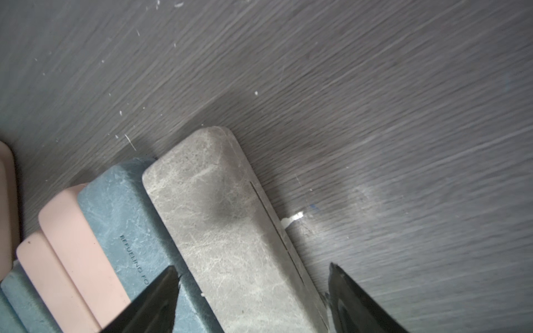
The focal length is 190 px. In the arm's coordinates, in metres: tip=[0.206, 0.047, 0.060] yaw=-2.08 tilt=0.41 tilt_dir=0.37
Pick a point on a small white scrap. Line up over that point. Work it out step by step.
Small white scrap: at (286, 221)
Spot straight below the gripper: (269, 251)
Offset right in the image ~ 0.004 m
Offset up in the image ~ 0.003 m
Image right, in the arm's axes = (cos(yaw), sin(yaw)) = (cos(-2.08), sin(-2.08)) = (-0.487, -0.873)
Image up, in the arm's axes = (-sin(yaw), cos(yaw)) = (0.873, -0.487)
Move = offset right * image right + offset up * image up = 0.004 * (-0.487, -0.873) + 0.003 * (0.873, -0.487) = (0.001, -0.005) m
Goal = tip + move = (0.206, 0.047) + (0.001, -0.005) = (0.207, 0.042) m
Length of the move = sqrt(0.001**2 + (-0.005)**2) = 0.005 m
Already lined up (within 0.02 m)? 0.005 < 0.02, so yes
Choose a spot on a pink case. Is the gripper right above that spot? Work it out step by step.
Pink case: at (63, 223)
Spot straight below the gripper: (269, 251)
Offset right in the image ~ -0.192 m
Offset up in the image ~ -0.015 m (measured parallel to the ground, though from here the point appears above the landing spot)
Image right, in the arm's axes = (cos(yaw), sin(yaw)) = (cos(-2.08), sin(-2.08)) = (-0.487, -0.873)
Image up, in the arm's axes = (-sin(yaw), cos(yaw)) = (0.873, -0.487)
Move = offset right * image right + offset up * image up = -0.192 * (-0.487, -0.873) + (-0.015) * (0.873, -0.487) = (0.080, 0.175) m
Goal = tip + move = (0.206, 0.047) + (0.080, 0.175) = (0.286, 0.222) m
Length of the move = sqrt(0.080**2 + 0.175**2) = 0.192 m
Lined up (within 0.02 m)? 0.192 >= 0.02, so no
